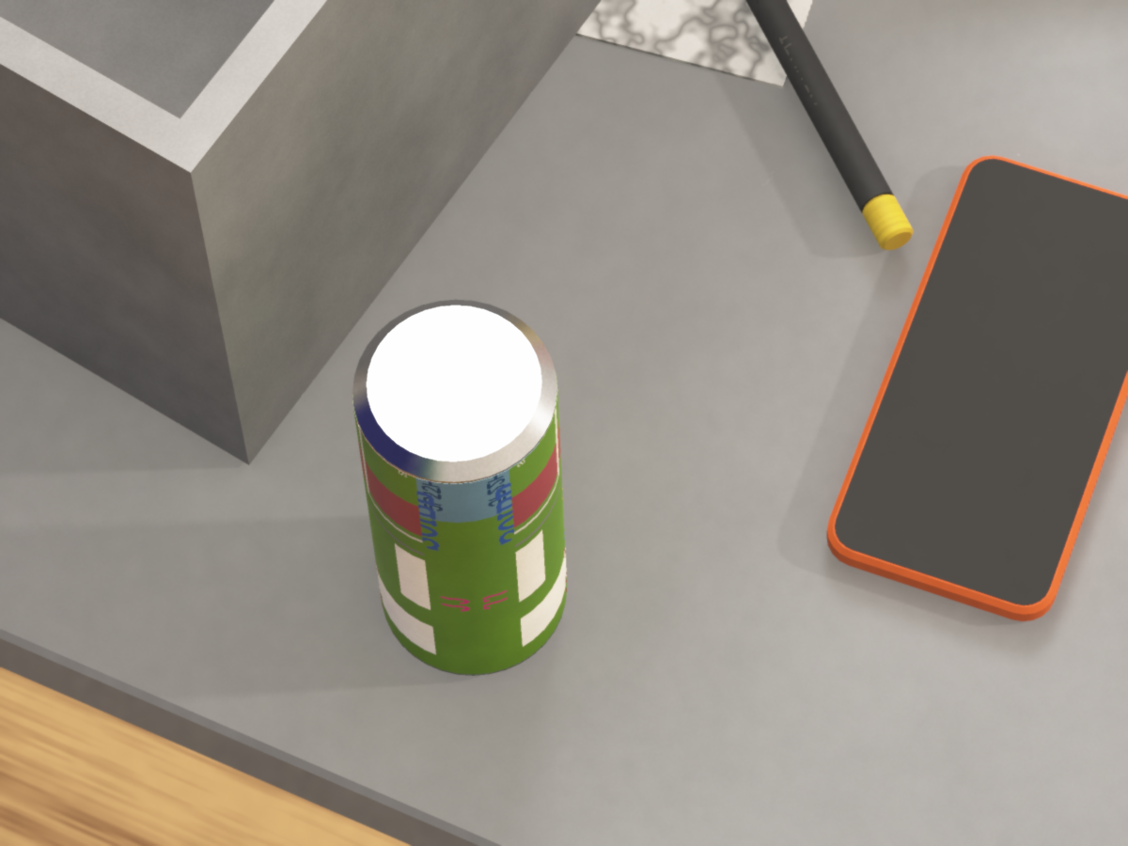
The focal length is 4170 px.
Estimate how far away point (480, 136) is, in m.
1.25
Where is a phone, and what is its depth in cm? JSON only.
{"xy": [996, 396], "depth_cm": 121.1}
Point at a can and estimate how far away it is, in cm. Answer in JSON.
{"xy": [463, 484], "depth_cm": 106.8}
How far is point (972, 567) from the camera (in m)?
1.19
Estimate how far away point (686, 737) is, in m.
1.17
